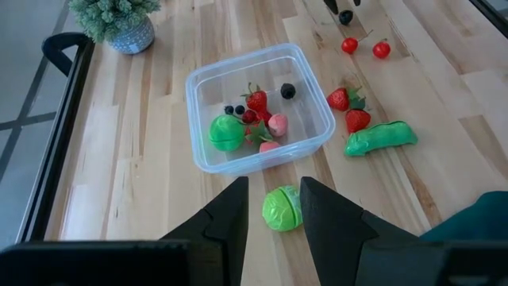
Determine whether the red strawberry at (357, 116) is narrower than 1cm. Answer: no
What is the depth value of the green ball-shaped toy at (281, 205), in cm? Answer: 29.1cm
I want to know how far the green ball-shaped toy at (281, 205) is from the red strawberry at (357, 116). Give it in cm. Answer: 15.8cm
